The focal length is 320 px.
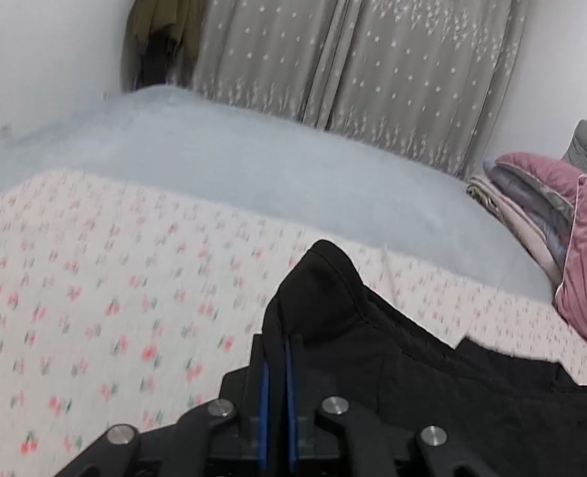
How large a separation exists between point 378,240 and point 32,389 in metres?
0.49

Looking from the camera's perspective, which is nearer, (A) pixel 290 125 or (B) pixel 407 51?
(A) pixel 290 125

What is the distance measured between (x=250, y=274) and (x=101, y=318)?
162 millimetres

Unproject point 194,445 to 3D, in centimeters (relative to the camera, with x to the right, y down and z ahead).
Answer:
(-2.1, 4.4, 5.7)

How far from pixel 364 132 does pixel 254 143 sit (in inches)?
57.97

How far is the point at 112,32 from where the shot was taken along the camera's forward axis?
4.069ft

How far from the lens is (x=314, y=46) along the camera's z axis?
1749mm

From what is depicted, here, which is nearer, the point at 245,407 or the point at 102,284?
the point at 245,407

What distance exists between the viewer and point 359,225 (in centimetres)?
53.2

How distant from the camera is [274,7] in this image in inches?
63.19

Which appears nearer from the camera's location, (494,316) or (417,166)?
(494,316)

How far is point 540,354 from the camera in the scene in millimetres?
367

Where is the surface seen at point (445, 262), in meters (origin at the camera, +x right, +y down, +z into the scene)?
(0.267, 0.038, 0.520)

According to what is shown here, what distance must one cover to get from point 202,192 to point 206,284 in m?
0.21

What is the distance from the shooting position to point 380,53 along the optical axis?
1.78 metres

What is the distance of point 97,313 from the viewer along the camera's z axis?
0.760 feet

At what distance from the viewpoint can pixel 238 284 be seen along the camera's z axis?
12.58 inches
